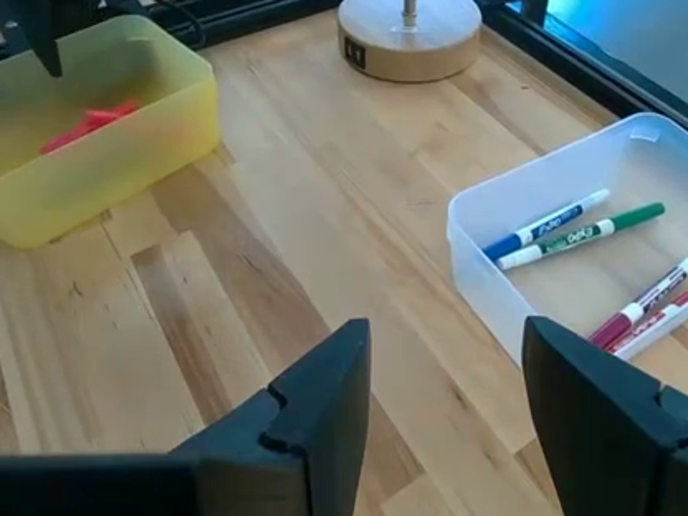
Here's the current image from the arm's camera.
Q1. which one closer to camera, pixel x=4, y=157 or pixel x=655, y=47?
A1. pixel x=4, y=157

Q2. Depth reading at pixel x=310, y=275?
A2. 36.6 centimeters

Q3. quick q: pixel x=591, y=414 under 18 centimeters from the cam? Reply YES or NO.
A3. YES

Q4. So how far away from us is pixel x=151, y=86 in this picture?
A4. 48.3 centimeters

